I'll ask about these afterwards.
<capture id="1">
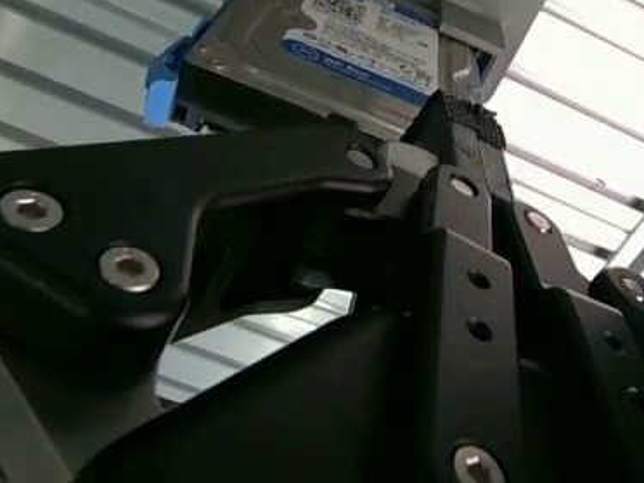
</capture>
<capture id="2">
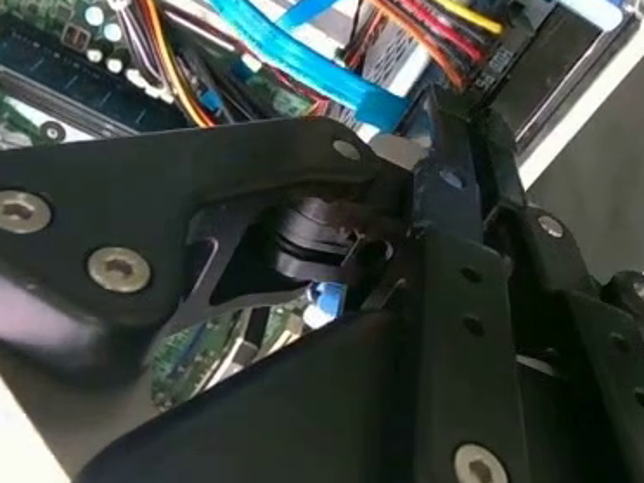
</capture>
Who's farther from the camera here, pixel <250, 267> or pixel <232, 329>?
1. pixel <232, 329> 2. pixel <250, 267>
1.
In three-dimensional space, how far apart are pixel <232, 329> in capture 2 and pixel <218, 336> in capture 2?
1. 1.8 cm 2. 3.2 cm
1.
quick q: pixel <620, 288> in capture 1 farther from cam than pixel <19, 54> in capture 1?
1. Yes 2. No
2.
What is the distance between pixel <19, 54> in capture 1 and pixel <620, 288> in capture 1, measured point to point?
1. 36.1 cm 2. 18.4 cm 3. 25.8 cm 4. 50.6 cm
1.
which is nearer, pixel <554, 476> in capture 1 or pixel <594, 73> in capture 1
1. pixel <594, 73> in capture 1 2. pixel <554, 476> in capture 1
2.
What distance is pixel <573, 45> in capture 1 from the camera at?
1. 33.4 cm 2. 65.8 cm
1.
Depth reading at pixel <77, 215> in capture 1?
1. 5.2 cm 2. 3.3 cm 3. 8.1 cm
3.
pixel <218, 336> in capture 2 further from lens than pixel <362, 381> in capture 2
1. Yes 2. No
1.
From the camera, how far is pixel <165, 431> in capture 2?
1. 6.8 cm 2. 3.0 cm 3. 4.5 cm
1.
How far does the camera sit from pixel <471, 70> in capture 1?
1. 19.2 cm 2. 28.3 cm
2.
